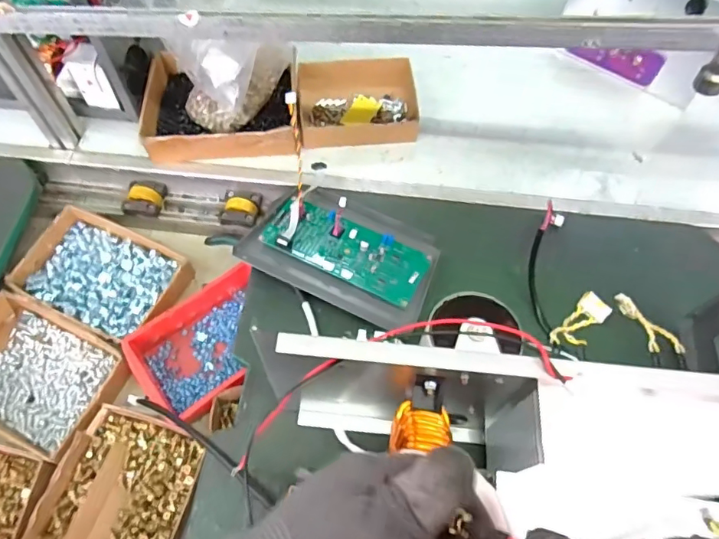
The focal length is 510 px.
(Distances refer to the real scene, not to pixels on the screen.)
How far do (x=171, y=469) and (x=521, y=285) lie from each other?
1.540 feet

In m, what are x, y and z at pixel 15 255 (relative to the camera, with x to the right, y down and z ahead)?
(-0.492, -0.020, 0.702)

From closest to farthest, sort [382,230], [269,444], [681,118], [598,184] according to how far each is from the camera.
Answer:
[269,444], [382,230], [598,184], [681,118]

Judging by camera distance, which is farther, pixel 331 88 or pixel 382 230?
pixel 331 88

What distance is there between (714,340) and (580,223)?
214 mm

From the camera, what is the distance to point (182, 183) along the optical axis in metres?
0.765

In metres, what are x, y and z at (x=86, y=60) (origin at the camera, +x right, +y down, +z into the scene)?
(-0.385, -0.294, 0.697)

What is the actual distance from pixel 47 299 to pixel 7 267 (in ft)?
0.243

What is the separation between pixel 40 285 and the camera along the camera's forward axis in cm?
69.7

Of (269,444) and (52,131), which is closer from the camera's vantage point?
(269,444)

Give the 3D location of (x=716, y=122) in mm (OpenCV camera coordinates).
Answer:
(538, -222, 816)

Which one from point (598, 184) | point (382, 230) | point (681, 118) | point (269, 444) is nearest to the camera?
point (269, 444)

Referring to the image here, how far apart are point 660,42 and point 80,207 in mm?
753

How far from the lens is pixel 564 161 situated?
0.757m

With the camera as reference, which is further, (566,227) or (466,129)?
(466,129)

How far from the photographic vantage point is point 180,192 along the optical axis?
76.8 cm

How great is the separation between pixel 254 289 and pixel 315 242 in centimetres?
9.7

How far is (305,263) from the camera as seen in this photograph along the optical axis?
24.42 inches

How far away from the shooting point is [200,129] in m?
0.747

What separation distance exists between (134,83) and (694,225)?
0.806 meters

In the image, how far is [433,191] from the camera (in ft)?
2.383

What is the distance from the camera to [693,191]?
75.5 centimetres

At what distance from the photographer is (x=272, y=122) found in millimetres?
748
